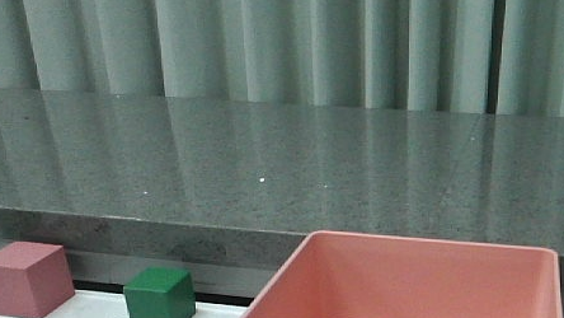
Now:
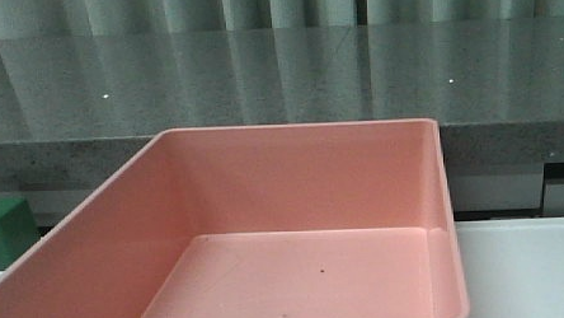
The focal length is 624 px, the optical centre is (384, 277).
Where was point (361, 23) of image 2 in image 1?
[490, 111]
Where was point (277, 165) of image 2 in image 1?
[405, 273]
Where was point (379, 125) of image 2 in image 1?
[502, 250]
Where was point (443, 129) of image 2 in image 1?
[563, 259]
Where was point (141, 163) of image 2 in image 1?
[293, 265]
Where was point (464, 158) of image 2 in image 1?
out of view
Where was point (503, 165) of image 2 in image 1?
out of view
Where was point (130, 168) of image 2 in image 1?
[285, 272]
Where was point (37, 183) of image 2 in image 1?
[200, 259]
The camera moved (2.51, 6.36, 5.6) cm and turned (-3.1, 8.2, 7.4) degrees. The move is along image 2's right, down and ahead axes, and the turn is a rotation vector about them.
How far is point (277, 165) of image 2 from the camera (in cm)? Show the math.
In image 1: (405, 273)
Lens distortion: small
With the camera's turn undone = (405, 273) rotated by (3.1, -8.2, -7.4) degrees = (313, 242)
Parallax in y = 242 - 165 = 77 px
Pixels from centre = 242 - 277 = -35 px
Depth = (focal length × move down - pixels from centre × move ahead) / parallax = (624 × 6.36 - (-35) × 5.6) / 77 = (3968.64 - (-196)) / 77 = 4164.64 / 77 = 54.1 cm
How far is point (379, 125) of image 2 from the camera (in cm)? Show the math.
In image 1: (502, 250)
Lens distortion: small
With the camera's turn undone = (502, 250) rotated by (3.1, -8.2, -7.4) degrees = (405, 208)
Parallax in y = 208 - 125 = 83 px
Pixels from centre = 208 - 277 = -69 px
Depth = (focal length × move down - pixels from centre × move ahead) / parallax = (624 × 6.36 - (-69) × 5.6) / 83 = (3968.64 - (-386.4)) / 83 = 4355.04 / 83 = 52.5 cm
